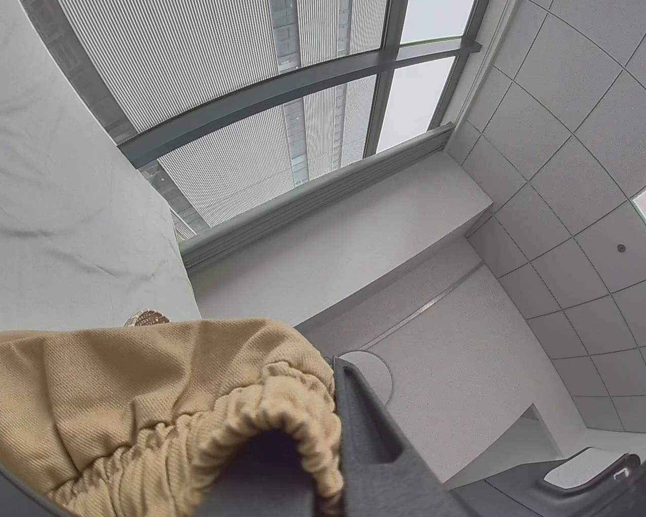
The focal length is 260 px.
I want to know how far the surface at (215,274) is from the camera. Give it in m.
2.05
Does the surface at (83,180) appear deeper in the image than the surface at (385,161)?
nope
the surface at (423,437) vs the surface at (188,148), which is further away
surface at (423,437)
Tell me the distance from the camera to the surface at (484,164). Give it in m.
2.18
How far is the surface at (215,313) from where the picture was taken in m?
1.96
